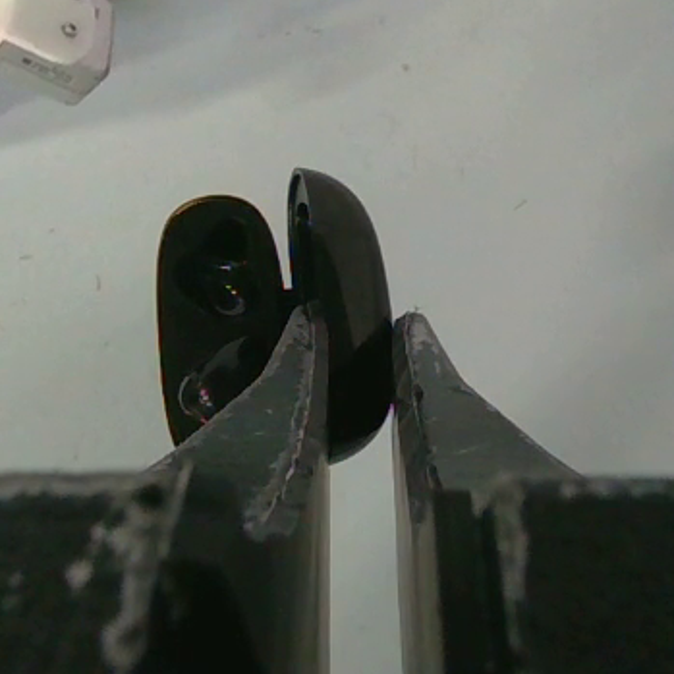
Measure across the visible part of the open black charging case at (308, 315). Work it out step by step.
True span: about 4.5 cm
Edge pixels: (159, 315), (393, 315)
Span in pixels = 393 - 159 = 234 px
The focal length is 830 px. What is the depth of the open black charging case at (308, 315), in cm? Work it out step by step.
Distance = focal length * true span / span in pixels = 830 * 4.5 / 234 = 16.0 cm
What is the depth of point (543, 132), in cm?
49.9
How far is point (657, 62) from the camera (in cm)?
53.3
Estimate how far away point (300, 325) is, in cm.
13.2
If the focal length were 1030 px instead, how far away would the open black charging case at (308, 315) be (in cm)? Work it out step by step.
Distance = focal length * true span / span in pixels = 1030 * 4.5 / 234 = 19.8 cm
